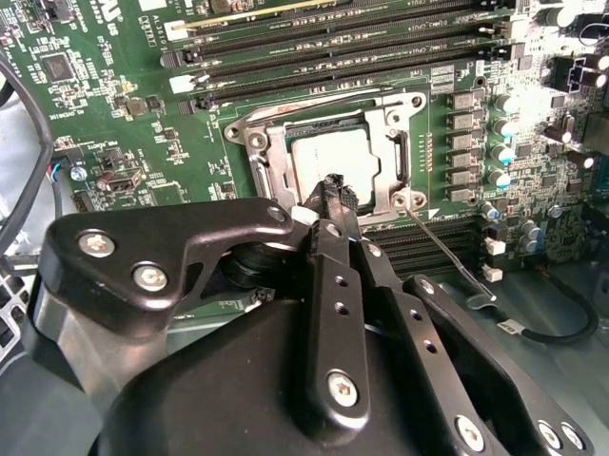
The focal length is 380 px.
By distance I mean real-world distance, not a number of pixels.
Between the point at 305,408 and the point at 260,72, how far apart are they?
0.155 meters

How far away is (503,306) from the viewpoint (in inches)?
8.75

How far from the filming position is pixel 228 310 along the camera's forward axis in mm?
247

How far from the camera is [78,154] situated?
0.196m

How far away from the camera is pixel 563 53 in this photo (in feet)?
0.590

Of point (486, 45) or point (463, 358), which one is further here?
point (486, 45)

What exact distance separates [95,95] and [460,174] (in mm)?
190

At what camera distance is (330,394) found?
0.206ft

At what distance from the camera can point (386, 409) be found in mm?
72

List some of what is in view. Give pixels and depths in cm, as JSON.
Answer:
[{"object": "cpu cover", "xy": [399, 157], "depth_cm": 19.8}]

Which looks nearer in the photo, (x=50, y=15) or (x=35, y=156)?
(x=50, y=15)

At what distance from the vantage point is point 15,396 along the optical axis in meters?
0.221

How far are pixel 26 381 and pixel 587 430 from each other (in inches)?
11.82

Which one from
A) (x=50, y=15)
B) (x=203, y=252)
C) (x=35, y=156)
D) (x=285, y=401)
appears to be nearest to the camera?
(x=285, y=401)

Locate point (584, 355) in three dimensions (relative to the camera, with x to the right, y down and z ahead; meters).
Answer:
(0.141, 0.065, 0.186)

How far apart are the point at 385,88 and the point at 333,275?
0.122 meters

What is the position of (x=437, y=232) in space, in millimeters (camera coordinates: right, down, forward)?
(80, 4, 226)

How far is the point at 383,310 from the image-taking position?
0.321ft
